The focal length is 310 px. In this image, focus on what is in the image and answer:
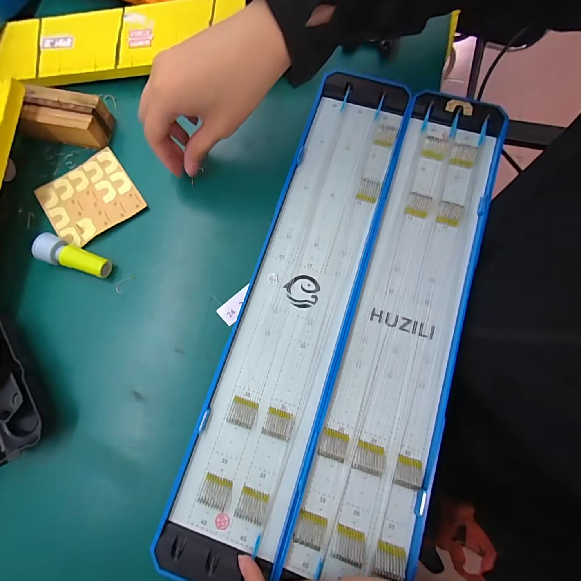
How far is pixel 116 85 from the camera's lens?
32.3 cm

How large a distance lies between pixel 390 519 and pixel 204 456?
0.143 metres

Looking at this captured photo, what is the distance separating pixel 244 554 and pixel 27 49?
515 millimetres

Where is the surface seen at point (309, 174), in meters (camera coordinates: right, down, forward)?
(0.018, -0.109, 0.299)

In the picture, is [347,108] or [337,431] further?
[347,108]

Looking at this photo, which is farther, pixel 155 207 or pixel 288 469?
pixel 155 207

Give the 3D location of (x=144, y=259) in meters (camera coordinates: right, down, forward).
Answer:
(-0.133, -0.028, 0.276)

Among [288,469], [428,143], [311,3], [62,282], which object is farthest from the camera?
[428,143]

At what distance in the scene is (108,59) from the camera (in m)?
0.307

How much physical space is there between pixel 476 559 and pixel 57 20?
703 millimetres

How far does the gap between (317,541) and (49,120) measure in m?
0.415

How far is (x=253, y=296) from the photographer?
0.885ft

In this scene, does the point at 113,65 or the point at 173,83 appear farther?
the point at 113,65

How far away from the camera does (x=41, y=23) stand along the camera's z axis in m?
0.317

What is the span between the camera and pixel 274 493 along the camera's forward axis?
23.1cm

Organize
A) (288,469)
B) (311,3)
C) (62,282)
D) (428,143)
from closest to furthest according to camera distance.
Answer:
(311,3), (288,469), (62,282), (428,143)

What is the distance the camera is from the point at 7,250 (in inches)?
10.48

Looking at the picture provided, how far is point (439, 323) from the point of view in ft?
0.875

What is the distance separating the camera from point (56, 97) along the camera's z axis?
0.284 meters

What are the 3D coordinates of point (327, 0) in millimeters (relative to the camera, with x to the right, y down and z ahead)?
(23, -182, 200)

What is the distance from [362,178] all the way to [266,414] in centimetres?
22.4

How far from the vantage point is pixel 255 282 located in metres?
0.273

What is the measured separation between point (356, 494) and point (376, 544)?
32mm
